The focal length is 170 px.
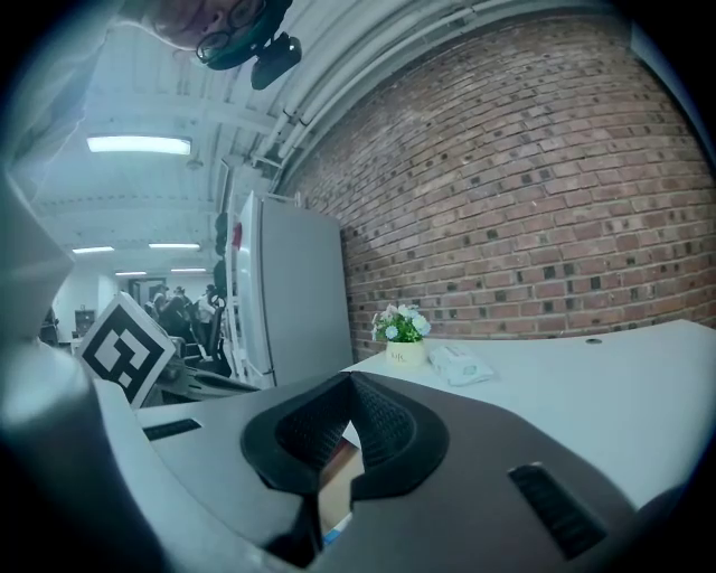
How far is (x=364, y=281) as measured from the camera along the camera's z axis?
0.98 metres

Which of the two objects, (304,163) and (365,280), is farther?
(304,163)

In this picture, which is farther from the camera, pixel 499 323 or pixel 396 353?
pixel 499 323

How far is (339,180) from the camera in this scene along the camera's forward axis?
1083mm

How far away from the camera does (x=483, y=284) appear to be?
0.56 meters

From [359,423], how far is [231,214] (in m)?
1.37

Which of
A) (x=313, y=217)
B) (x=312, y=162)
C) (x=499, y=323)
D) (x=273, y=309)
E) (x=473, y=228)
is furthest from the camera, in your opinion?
(x=312, y=162)

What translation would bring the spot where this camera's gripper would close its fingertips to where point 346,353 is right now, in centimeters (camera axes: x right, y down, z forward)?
(-5.8, 33.1, 84.3)

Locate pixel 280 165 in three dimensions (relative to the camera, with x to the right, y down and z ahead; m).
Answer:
(-0.797, -1.269, 1.435)

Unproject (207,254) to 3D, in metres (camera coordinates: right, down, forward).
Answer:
(-3.418, -0.752, 3.075)

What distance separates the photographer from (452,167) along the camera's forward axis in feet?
1.92

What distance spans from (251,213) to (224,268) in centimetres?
71.6

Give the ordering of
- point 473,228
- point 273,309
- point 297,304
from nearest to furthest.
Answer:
point 473,228
point 273,309
point 297,304

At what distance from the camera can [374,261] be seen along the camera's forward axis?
919 millimetres

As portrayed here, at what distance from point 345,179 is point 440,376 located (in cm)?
121.0

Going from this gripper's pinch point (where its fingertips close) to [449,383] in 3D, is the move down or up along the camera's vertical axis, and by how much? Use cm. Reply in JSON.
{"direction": "down", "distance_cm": 15.8}

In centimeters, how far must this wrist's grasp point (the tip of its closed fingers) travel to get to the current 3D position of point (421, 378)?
37.1

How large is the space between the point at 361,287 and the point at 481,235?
0.66 meters

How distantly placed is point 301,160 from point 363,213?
3.973 feet

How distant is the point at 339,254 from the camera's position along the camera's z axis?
0.99 meters

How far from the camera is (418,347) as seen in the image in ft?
1.50

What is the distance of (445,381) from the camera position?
33.0cm

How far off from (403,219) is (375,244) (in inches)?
8.00

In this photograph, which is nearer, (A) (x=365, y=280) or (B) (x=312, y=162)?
(A) (x=365, y=280)

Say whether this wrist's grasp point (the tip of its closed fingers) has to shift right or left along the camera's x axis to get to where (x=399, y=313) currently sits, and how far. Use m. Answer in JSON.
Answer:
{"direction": "right", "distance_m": 0.137}

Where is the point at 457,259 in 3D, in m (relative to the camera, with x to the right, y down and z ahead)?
(0.404, -0.115, 0.622)

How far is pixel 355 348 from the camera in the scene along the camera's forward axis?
1.05 m
